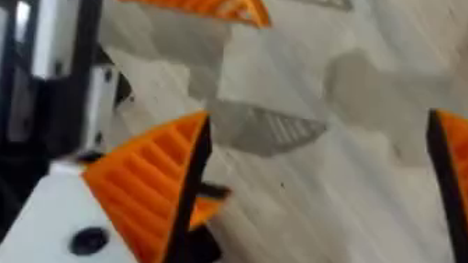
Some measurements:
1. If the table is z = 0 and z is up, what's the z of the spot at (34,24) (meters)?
0.195 metres
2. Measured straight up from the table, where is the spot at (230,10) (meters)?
0.158 metres
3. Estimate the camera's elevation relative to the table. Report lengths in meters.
0.398 metres
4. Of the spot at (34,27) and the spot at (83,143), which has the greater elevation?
the spot at (34,27)
